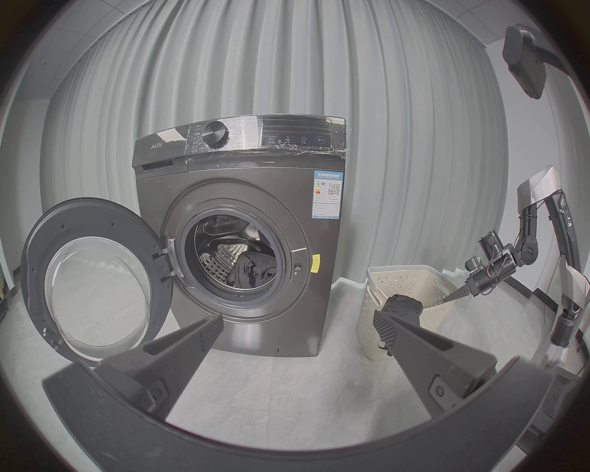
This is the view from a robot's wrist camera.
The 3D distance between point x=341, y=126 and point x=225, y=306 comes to 60.9 centimetres.
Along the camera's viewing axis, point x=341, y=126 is 30.4 centimetres out.
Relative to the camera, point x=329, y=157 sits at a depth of 32.6 centimetres.
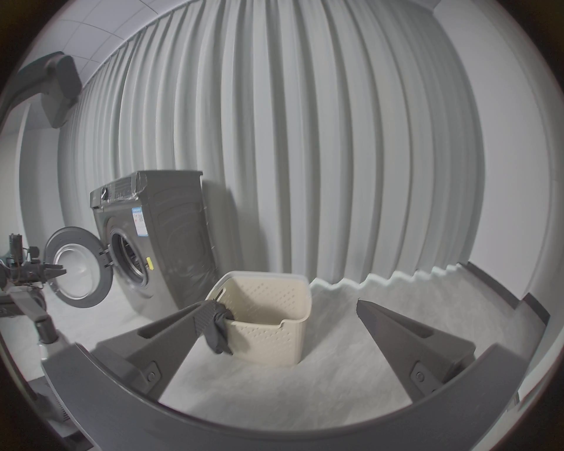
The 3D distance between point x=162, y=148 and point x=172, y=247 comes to 81.9 centimetres.
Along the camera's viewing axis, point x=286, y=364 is 51.2 centimetres out.
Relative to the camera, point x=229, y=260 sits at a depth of 108.0 centimetres.
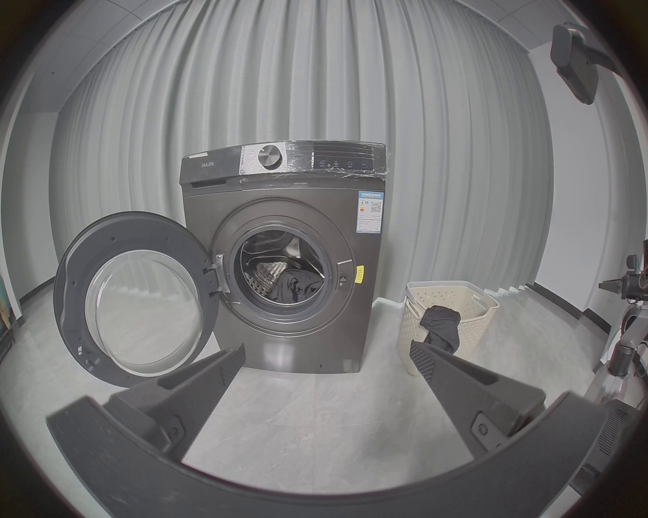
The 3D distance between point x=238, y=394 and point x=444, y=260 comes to 141.2 centimetres.
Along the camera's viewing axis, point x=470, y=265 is 108.6 centimetres out.
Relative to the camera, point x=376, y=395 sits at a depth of 56.2 centimetres.
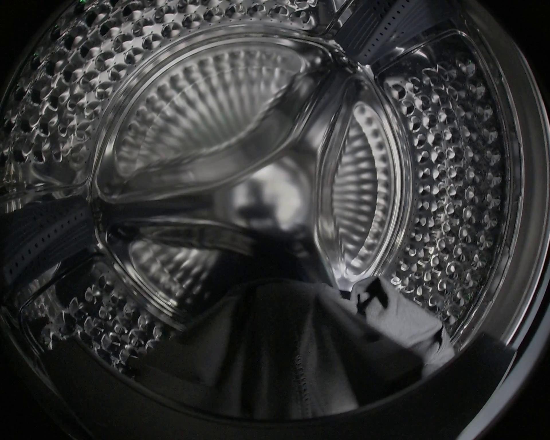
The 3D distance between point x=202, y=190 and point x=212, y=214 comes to 2.6 centimetres.
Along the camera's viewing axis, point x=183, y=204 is 14.2 centimetres out.
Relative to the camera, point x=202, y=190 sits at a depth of 14.0 centimetres.
